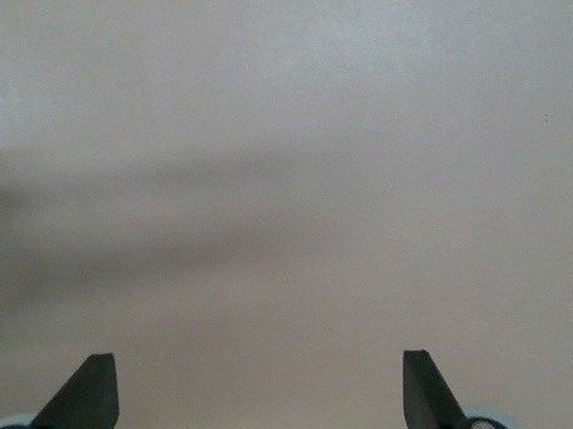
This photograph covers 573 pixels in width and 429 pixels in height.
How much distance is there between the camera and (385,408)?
0.68m

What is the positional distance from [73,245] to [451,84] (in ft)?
1.69

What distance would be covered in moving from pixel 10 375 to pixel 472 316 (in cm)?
62.7

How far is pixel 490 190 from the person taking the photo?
23.74 inches

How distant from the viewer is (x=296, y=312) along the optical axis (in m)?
0.65

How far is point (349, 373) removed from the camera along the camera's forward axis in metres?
0.67

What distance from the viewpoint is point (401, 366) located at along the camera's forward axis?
66.6 cm

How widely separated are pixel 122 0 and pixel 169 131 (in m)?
0.16

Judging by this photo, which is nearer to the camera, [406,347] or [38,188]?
[38,188]

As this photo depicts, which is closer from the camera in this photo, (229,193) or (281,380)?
(229,193)

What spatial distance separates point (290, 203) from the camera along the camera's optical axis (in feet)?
2.01

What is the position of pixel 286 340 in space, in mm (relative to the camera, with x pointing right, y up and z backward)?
(0, -166, -659)

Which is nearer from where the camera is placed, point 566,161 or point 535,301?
point 566,161

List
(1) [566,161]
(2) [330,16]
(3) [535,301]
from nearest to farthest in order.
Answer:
(2) [330,16] < (1) [566,161] < (3) [535,301]

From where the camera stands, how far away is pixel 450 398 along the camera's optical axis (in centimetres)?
12.4

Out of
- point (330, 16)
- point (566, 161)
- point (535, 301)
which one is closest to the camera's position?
point (330, 16)

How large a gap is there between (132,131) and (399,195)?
0.34 metres

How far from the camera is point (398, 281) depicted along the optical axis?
0.64 m

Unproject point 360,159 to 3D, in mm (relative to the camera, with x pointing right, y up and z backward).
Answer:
(91, 69, -596)

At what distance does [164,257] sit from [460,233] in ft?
1.24

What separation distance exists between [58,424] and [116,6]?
0.55 m

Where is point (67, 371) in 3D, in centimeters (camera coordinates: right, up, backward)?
(-29.7, -21.2, -67.5)

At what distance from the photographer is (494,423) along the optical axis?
0.11 meters
